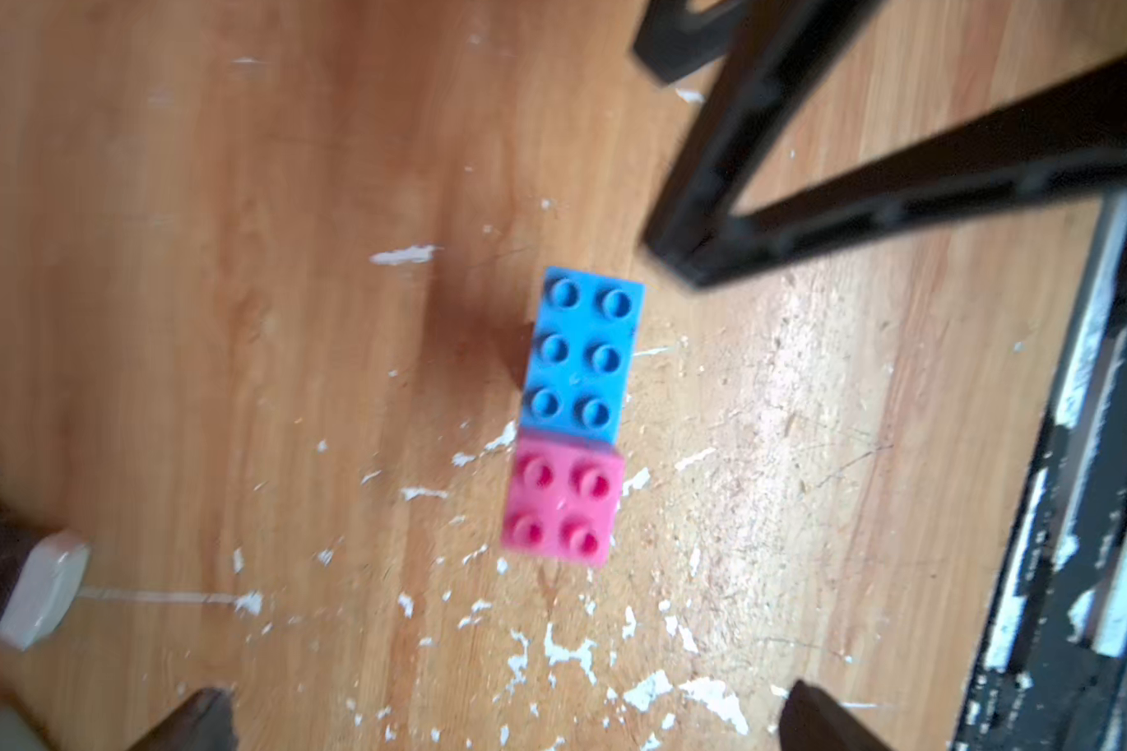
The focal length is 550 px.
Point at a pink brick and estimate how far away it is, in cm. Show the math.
Location: (564, 490)
Endpoints: (551, 556), (574, 438)
Span in pixels = √((574 - 551)² + (556 - 438)²) = 120 px
True span ≈ 3.3 cm
Distance = focal length · true span / span in pixels = 550 · 3.3 / 120 = 15.1 cm
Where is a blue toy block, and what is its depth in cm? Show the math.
Location: (586, 329)
Endpoints: (532, 345), (630, 364)
Span in pixels = √((630 - 532)² + (364 - 345)²) = 100 px
True span ≈ 3.0 cm
Distance = focal length · true span / span in pixels = 550 · 3.0 / 100 = 16.5 cm
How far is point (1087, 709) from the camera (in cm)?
26.2
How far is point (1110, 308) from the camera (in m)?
0.24
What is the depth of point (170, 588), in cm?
27.2
